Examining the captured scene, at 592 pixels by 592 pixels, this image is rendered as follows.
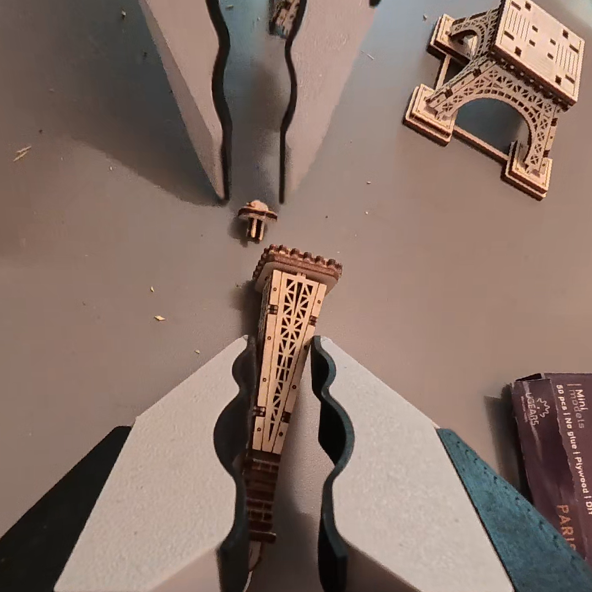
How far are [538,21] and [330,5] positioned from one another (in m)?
0.147

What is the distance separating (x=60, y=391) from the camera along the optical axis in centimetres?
13.4

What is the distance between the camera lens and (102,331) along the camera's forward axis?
0.481 ft

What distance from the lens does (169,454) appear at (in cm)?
8.1

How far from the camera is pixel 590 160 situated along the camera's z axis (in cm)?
28.0

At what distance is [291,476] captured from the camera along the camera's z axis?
0.471 feet

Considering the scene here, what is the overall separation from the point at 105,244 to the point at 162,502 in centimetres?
11.4

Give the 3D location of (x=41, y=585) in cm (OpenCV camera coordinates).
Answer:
(-3.7, 4.2, 5.5)

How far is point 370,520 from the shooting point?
0.222 ft

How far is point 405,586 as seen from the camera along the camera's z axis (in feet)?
0.188

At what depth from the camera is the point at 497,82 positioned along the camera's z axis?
232 millimetres

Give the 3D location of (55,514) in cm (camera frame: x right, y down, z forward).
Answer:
(-4.0, 3.7, 6.7)

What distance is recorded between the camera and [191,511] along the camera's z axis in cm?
6.8

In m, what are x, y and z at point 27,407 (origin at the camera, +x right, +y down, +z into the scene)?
(-0.082, 0.036, 0.128)
